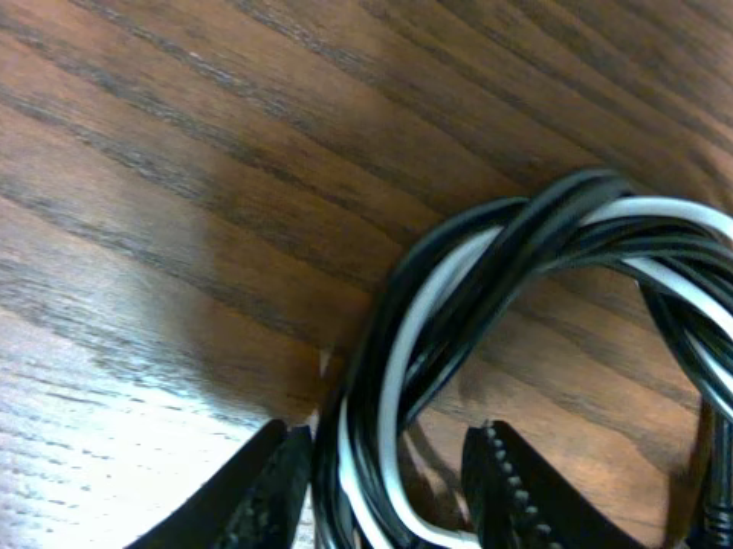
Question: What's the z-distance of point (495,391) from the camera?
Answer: 11.0 centimetres.

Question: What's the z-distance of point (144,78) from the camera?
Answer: 8.4 centimetres.

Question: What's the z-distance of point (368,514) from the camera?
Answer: 6.1 centimetres.

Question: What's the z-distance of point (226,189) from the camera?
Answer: 9.1 centimetres.

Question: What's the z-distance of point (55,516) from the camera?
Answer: 10.2 centimetres.

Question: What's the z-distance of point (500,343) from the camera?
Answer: 10.7 centimetres.

